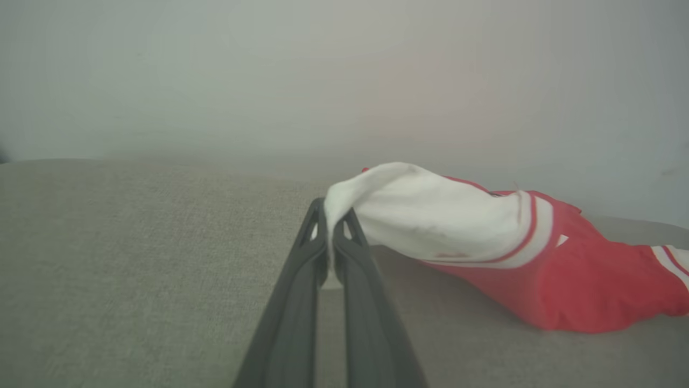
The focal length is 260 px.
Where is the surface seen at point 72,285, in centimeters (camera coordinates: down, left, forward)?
(7.2, 19.4, 18.0)

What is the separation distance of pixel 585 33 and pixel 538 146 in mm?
181

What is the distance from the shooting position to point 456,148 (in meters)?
0.463

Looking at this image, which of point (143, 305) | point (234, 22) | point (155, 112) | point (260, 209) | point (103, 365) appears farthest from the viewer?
point (155, 112)

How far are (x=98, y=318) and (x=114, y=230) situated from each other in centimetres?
8.3

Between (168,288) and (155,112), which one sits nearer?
(168,288)

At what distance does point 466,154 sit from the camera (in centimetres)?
47.1

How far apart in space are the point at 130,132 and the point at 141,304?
415 millimetres

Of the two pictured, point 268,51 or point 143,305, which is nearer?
point 143,305

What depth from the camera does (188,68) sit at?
1.295ft

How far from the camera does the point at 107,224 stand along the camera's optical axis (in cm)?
22.6

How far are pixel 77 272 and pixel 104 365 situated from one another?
8.0 centimetres

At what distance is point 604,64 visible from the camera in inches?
14.50

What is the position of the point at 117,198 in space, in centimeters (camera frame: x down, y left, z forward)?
(1.2, 22.3, 25.4)

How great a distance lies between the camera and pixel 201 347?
0.547ft

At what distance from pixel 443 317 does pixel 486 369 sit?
1.76 inches

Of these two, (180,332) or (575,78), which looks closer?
(180,332)

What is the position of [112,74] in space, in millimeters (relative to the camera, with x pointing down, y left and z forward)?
(-176, 364, 402)

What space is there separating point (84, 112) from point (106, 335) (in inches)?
18.45

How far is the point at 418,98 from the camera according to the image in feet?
1.350

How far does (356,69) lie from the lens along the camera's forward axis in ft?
1.272

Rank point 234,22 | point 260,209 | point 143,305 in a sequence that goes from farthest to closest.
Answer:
point 234,22, point 260,209, point 143,305

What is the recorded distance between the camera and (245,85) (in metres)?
0.408
